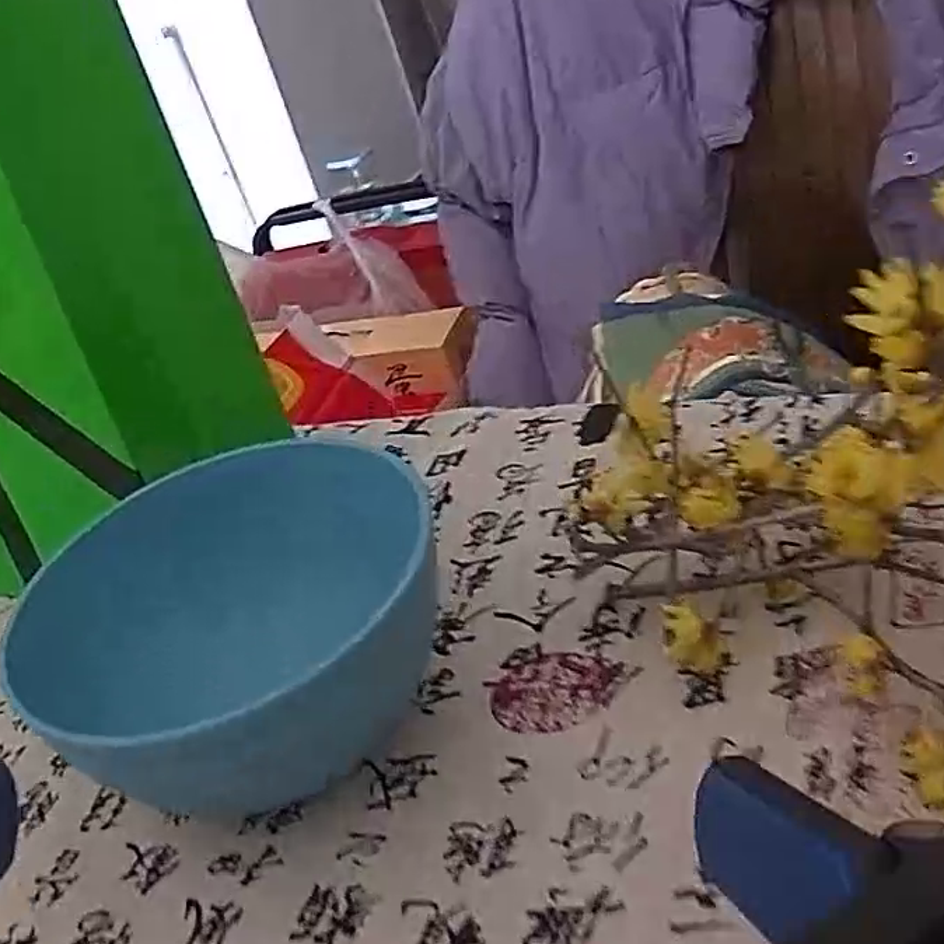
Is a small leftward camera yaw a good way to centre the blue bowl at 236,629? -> yes
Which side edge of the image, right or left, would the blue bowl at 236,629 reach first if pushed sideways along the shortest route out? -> left
